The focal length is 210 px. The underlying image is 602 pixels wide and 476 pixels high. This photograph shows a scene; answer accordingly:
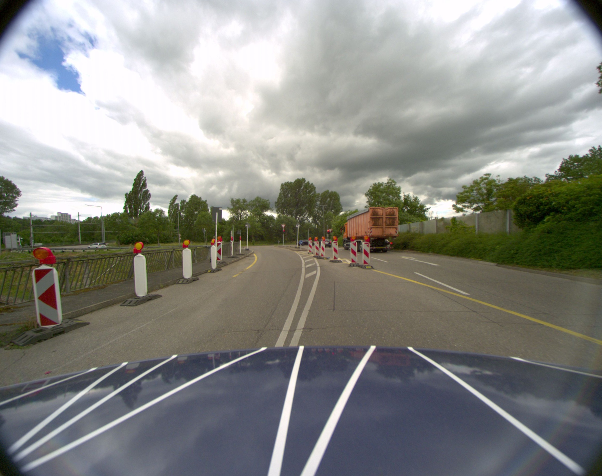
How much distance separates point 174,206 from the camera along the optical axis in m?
74.0

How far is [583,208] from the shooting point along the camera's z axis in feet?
23.9

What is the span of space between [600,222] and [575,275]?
6.26ft

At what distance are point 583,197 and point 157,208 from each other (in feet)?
215

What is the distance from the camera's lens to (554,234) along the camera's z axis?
7.56 metres

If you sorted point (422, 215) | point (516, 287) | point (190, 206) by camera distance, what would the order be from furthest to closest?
point (190, 206), point (422, 215), point (516, 287)

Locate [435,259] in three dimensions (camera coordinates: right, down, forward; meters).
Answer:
(8.45, 1.24, 13.37)

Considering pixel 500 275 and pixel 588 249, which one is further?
pixel 500 275

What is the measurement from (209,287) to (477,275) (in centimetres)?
1047

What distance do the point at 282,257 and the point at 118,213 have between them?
192 ft

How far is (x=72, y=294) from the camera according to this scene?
24.9 meters

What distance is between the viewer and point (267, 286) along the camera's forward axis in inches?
289

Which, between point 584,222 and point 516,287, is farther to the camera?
point 584,222

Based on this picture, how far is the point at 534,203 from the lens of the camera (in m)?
8.63

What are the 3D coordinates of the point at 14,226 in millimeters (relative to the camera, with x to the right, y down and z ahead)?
(-97248, -4804, 71324)

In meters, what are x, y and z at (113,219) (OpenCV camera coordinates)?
(-46.88, -5.31, 52.56)

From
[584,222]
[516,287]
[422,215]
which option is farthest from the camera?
[422,215]

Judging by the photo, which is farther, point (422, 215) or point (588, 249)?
point (422, 215)

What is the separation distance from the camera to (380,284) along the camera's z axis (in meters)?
7.50

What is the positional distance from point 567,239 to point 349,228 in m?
16.0

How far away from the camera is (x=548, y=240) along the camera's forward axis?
7713 millimetres

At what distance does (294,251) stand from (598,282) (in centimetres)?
1939

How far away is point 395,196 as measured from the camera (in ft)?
146
